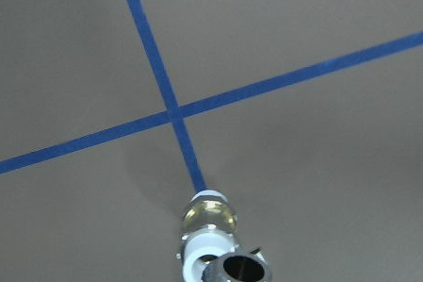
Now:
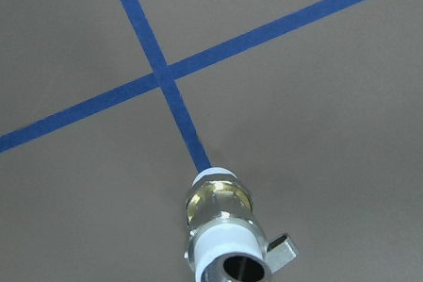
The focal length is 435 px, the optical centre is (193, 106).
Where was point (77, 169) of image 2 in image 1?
[100, 181]
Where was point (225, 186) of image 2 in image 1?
[215, 205]
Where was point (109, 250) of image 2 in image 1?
[118, 249]
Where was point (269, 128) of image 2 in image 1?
[255, 163]
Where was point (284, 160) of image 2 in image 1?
[266, 190]
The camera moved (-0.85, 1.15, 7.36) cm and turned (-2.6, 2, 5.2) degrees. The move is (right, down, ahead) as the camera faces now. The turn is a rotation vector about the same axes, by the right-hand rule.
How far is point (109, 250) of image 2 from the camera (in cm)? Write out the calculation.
Match in image 1: (118, 249)
Lens distortion: small
Without the rotation = (118, 249) rotated by (2.6, -2, -5.2) degrees = (116, 235)
Disparity in y = 235 − 250 = -15 px
Pixels from centre = 235 − 106 = 129 px
Depth = (focal length × move down − pixels from centre × move ahead) / disparity = (435 × 1.15 − 129 × 7.36) / (-15) = (500.25 − 949.44) / (-15) = -449.19 / (-15) = 29.9 cm
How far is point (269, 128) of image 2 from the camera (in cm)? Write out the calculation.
Match in image 1: (255, 163)
Lens distortion: small
Without the rotation = (255, 163) rotated by (2.6, -2, -5.2) degrees = (243, 138)
Disparity in x = 243 − 269 = -26 px
Pixels from centre = 243 − 193 = 50 px
Depth = (focal length × move right − pixels from centre × move ahead) / disparity = (435 × (-0.85) − 50 × 7.36) / (-26) = (-369.75 − 368) / (-26) = -737.75 / (-26) = 28.4 cm
